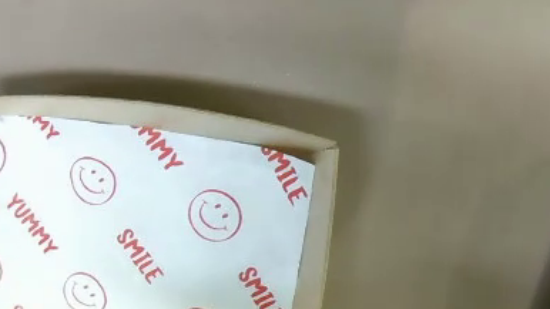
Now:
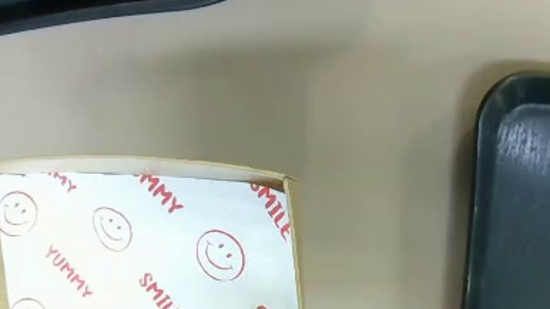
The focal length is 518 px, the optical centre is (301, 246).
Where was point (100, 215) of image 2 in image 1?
moved
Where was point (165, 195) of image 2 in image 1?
moved
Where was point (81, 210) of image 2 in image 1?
moved
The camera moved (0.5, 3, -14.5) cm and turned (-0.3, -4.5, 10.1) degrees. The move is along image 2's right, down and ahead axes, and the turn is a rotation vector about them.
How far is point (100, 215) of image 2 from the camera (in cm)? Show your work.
In image 1: it moved, so can't triangulate
Depth: about 15.4 cm
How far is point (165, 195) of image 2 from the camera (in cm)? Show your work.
In image 1: it moved, so can't triangulate
Depth: about 14.6 cm
